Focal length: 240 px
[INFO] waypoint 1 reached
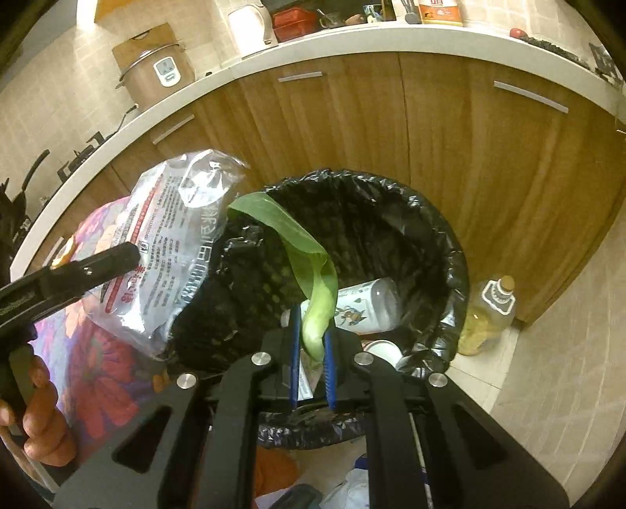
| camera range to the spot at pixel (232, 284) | 0.28 m |
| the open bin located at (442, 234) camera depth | 0.17 m |
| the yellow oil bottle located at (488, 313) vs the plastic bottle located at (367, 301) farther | the yellow oil bottle |
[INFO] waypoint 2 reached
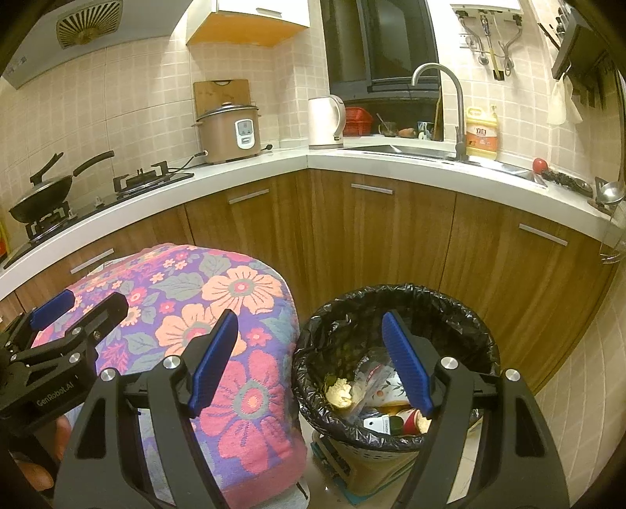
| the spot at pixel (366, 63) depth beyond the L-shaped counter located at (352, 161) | 0.34 m |
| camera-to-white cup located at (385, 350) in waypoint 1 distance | 0.25 m |
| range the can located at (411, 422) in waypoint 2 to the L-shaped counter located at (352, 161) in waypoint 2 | 0.67 m |
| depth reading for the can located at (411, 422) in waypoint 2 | 0.29 m |
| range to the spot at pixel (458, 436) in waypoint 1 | 0.04 m |
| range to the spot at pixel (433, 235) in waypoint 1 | 0.17 m |
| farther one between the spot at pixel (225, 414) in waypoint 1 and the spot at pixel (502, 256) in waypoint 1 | the spot at pixel (502, 256) in waypoint 1 |
